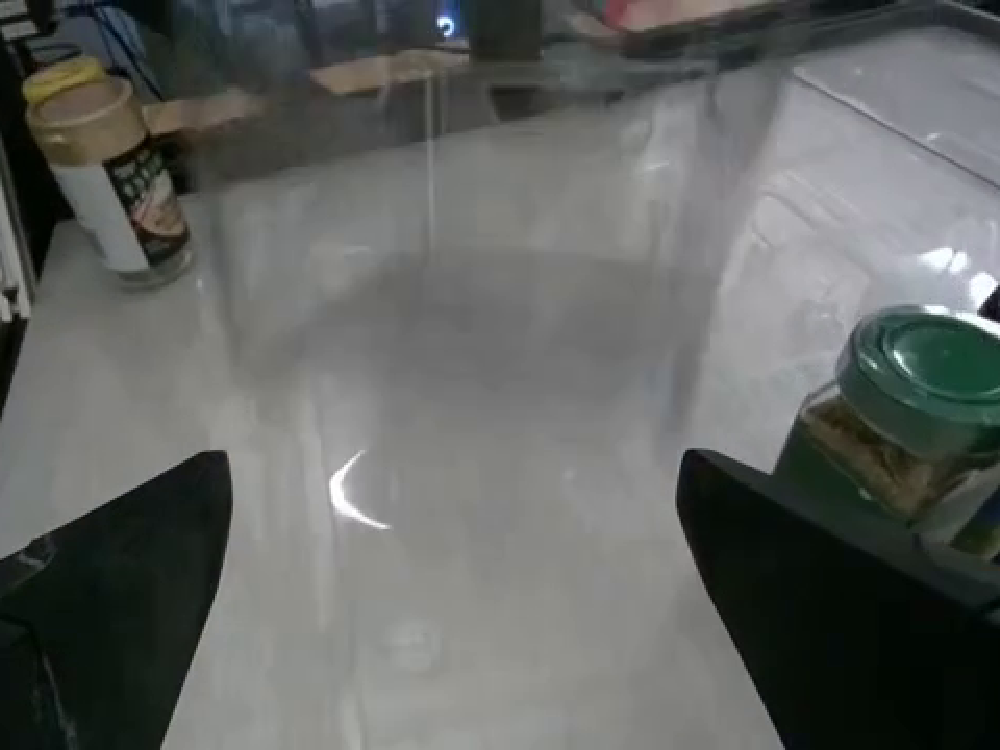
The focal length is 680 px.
* **the tan-lidded jar located at column 88, row 128 z distance from camera:** 361 millimetres
* **the tan-lidded jar located at column 88, row 128 offset above or below gripper aim (wrist camera):** 53 millimetres up
* **the green lid located at column 944, row 378 lateral offset from the gripper axis:** 128 millimetres right
* **end effector to the green-lidded jar located at column 907, row 434 axial:** 65 millimetres
* **L/R of the green-lidded jar located at column 907, row 434 w.r.t. gripper:** right
* **the green lid located at column 944, row 378 ahead of fingertips along the tool axis:** 66 millimetres
